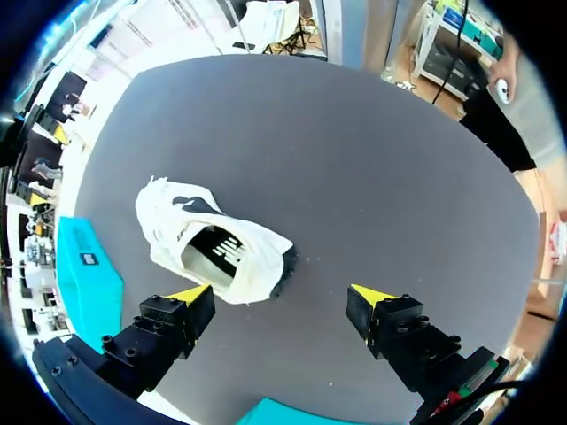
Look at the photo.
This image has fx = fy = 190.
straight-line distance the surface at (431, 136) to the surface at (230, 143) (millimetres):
355
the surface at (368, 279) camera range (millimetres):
224
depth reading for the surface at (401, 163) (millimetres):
234
